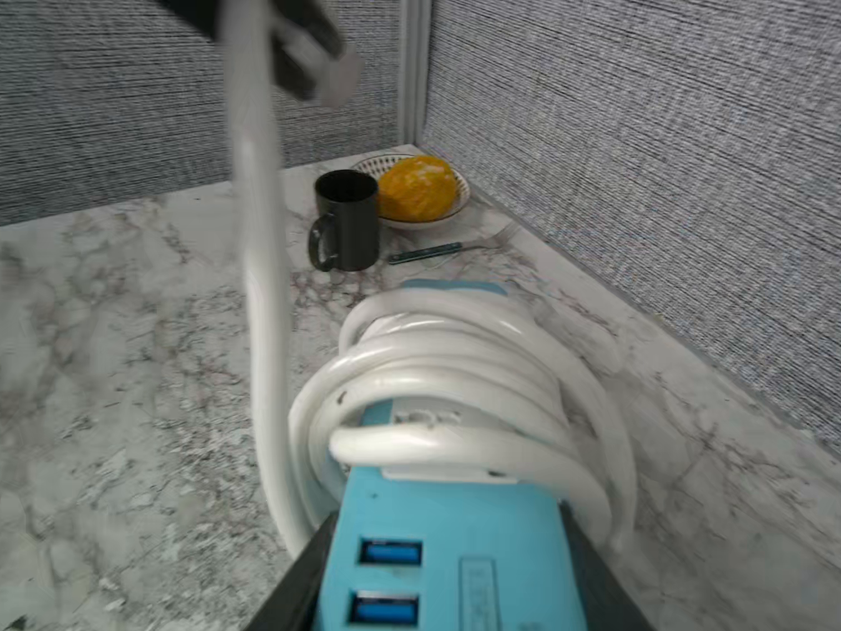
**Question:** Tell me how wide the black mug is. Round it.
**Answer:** 8 cm

